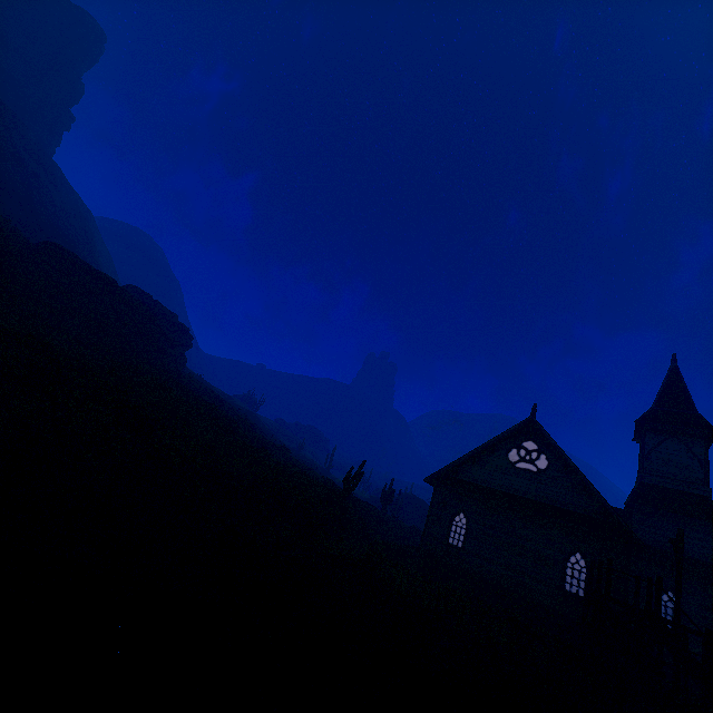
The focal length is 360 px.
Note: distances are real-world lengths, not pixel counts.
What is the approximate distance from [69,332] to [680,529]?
33.2 m

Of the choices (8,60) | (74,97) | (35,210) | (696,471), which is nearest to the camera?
(696,471)

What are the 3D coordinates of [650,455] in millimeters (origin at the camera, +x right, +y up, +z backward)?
(19222, -6456, -23344)

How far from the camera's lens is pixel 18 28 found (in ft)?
165

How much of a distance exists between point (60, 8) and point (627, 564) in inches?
3702

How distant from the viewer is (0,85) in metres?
48.8

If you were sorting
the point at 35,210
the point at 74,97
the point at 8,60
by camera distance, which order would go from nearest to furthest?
1. the point at 35,210
2. the point at 8,60
3. the point at 74,97

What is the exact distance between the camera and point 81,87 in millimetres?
57188

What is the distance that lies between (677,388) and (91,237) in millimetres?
72041

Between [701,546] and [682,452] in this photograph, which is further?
[682,452]

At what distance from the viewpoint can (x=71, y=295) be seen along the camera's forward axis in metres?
25.5

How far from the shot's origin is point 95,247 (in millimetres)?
54281

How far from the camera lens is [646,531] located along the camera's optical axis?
2136cm

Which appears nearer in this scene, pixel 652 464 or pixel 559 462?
pixel 559 462

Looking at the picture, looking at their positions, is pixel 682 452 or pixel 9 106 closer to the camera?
pixel 682 452

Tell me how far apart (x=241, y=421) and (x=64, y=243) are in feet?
109

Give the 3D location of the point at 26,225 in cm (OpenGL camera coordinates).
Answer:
(-3527, 1398, -3806)

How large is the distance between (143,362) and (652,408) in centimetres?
3714

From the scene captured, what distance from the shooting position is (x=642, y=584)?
2036 cm

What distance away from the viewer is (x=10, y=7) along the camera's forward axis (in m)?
49.7

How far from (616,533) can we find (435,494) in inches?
369

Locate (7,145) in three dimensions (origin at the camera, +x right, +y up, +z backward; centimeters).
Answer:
(-4118, 2489, -4203)

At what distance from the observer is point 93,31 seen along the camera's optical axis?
189 feet
